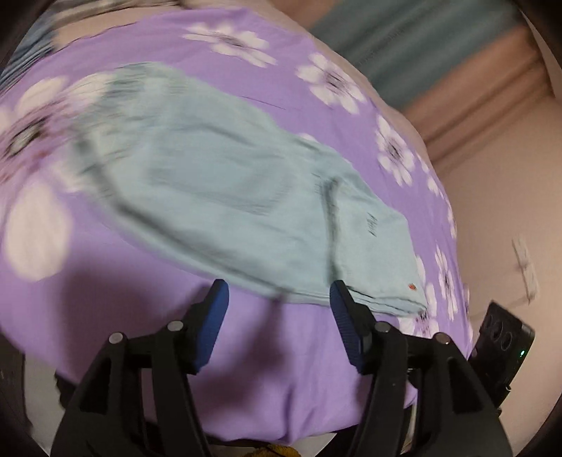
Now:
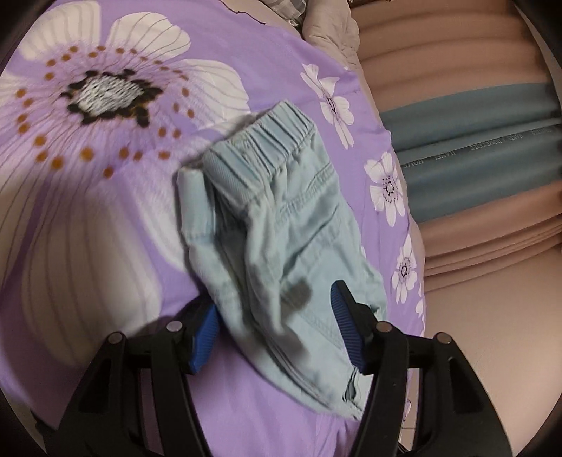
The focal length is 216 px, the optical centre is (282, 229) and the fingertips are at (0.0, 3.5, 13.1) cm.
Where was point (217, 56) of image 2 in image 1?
[86, 73]
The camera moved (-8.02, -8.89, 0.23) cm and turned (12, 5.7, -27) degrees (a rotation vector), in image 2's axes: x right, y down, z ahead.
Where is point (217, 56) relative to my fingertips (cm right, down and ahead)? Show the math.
Same point in image 1: (86, 73)
Lens distortion: too large to triangulate
Depth by eye ≈ 13.7 cm
Right of the camera ≈ -5.7 cm
Down from the camera ≈ -15.2 cm
From the fingertips = (right, down, depth) − fingertips = (-5.7, -15.2, 13.7) − (0.0, 3.5, 13.1) = (-5.7, -18.7, 0.6) cm
Between the fingers? no
